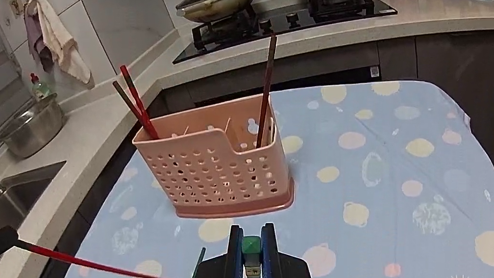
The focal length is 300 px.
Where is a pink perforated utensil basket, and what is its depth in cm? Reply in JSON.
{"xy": [204, 160], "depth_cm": 36.6}
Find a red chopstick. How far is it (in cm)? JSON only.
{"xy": [124, 71], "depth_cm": 39.3}
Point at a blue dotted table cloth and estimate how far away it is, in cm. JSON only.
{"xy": [401, 215], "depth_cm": 33.5}
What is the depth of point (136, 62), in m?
0.996
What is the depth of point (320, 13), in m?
0.906
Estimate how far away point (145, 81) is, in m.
0.921
